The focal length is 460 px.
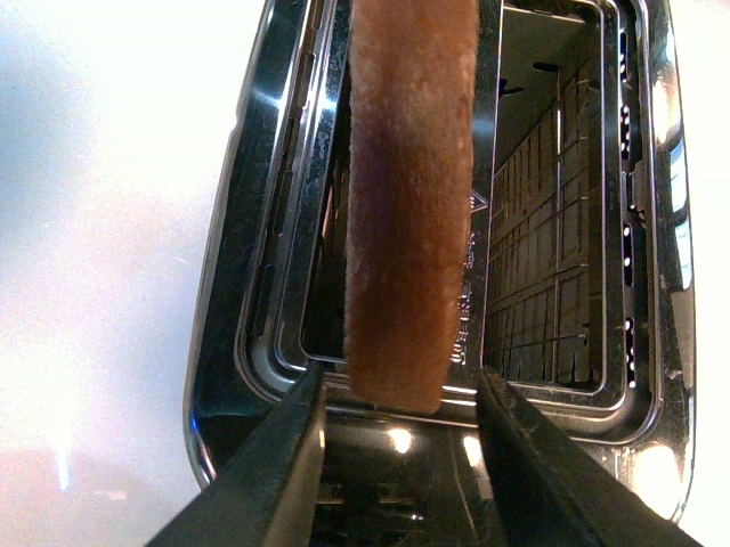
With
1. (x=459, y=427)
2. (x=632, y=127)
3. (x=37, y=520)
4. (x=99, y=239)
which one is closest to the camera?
(x=459, y=427)

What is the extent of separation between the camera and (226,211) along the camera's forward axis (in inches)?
5.30

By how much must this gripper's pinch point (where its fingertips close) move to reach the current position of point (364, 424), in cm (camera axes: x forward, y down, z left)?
(2.2, 1.7, 0.8)

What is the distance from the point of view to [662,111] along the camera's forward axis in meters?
0.155

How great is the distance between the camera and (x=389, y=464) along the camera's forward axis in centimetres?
12.1

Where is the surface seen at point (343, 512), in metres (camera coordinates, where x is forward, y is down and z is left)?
(0.118, 0.061, 0.006)

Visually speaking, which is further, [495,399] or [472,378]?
[472,378]

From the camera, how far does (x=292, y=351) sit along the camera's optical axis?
0.128 metres

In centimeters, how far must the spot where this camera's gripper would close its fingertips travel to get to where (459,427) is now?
3.6

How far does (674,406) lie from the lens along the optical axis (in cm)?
13.1

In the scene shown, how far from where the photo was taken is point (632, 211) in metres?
0.148

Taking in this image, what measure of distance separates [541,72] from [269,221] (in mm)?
147

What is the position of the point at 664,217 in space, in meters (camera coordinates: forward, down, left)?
(0.146, -0.020, -0.097)

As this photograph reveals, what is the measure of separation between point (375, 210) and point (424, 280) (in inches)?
0.62

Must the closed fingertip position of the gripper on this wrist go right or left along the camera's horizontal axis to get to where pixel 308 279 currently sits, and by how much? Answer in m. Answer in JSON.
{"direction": "left", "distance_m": 0.024}

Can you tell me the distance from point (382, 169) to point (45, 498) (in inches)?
12.55

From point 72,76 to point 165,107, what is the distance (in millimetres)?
76

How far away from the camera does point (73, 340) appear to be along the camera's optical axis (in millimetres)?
301

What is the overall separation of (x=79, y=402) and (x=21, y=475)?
0.168 feet

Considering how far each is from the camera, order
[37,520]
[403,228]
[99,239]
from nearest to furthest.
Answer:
[403,228] < [37,520] < [99,239]

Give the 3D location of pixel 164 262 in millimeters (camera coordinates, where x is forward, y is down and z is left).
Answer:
(321, -11, 142)

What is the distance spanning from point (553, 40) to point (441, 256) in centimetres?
15.2

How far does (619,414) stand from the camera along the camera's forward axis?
13.2 cm

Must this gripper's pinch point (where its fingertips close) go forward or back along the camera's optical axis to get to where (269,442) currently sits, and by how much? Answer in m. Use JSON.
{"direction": "back", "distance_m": 0.027}

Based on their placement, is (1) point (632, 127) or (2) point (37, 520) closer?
(1) point (632, 127)

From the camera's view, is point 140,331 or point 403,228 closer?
point 403,228

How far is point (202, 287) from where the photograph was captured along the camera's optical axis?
0.129 meters
